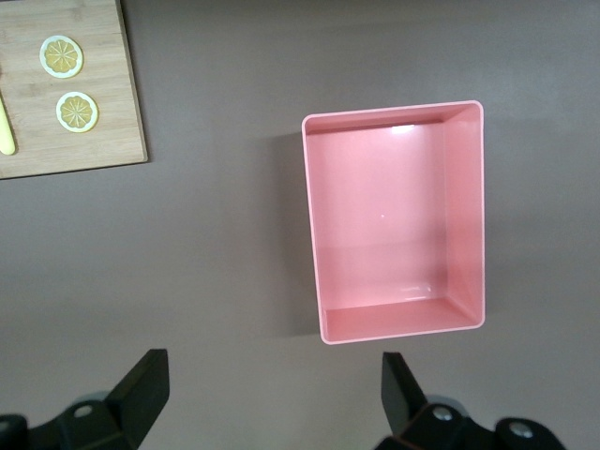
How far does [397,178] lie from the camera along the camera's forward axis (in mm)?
584

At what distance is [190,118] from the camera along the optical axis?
0.558 m

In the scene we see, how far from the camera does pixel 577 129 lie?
58.1 centimetres

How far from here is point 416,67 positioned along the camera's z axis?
1.827 feet

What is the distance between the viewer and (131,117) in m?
0.543

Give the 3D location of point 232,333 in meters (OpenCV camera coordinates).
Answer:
(-0.118, 0.182, 0.619)

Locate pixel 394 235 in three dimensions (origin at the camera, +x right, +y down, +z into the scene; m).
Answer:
(0.152, 0.015, 0.599)

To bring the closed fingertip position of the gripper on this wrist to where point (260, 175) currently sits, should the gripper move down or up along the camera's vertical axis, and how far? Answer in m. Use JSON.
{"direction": "up", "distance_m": 0.140}

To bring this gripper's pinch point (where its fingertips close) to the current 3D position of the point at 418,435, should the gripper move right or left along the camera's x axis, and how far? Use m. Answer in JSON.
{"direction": "right", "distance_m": 0.041}

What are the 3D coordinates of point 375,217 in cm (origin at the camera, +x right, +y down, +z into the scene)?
(11.9, -1.4, 59.4)

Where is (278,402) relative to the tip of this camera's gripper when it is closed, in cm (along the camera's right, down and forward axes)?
(-3.1, 25.4, 48.0)

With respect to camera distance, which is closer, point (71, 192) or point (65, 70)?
point (65, 70)

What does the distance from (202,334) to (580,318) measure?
66.5cm

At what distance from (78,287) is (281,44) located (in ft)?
1.668

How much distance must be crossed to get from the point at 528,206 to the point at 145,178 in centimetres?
62.5

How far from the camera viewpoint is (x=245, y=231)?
0.590 meters

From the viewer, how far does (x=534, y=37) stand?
0.555m

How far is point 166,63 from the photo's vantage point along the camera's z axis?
543mm

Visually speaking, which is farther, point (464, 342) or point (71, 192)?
point (464, 342)

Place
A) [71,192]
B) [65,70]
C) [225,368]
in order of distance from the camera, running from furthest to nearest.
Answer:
1. [225,368]
2. [71,192]
3. [65,70]

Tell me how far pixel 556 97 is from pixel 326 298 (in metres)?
0.490

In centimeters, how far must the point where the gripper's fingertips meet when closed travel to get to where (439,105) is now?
43.0

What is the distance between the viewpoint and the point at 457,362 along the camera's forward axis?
0.642m

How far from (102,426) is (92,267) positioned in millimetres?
570

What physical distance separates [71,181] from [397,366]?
601mm

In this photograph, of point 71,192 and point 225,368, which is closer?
point 71,192

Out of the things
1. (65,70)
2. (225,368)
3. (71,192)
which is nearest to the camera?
(65,70)
